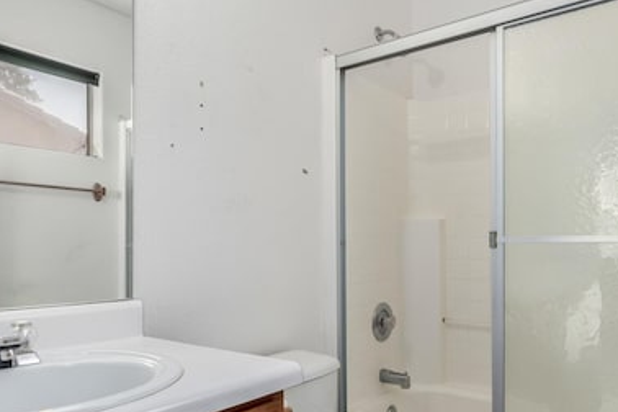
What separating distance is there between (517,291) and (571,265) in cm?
18

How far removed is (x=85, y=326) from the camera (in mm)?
1163

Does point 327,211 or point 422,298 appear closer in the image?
point 327,211

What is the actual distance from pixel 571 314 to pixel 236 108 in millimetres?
1245

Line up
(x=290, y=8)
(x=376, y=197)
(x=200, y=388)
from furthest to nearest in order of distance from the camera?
(x=376, y=197), (x=290, y=8), (x=200, y=388)

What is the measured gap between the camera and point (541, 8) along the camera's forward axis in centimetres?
156

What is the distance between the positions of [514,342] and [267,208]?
0.94 metres

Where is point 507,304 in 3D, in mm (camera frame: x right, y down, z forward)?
(655, 327, 1587)

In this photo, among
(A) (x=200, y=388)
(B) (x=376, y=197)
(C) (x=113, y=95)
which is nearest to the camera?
(A) (x=200, y=388)

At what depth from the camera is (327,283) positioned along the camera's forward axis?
1.99 meters

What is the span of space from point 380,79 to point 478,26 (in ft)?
2.17

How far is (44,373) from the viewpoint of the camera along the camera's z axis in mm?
959

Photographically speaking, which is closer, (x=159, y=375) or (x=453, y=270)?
(x=159, y=375)

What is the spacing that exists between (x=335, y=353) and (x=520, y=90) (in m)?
1.18

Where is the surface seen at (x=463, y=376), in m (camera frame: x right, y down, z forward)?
(0.78, 0.86, 2.41)

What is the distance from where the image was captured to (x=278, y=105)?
1.84 metres

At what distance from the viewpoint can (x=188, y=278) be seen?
1454mm

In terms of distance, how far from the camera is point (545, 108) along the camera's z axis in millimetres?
1569

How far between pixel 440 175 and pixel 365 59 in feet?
2.76

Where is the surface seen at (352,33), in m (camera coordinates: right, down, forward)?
(0.20, -0.77, 2.28)

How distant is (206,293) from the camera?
150 centimetres

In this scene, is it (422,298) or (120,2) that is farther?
(422,298)

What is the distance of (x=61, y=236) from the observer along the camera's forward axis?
1222 mm
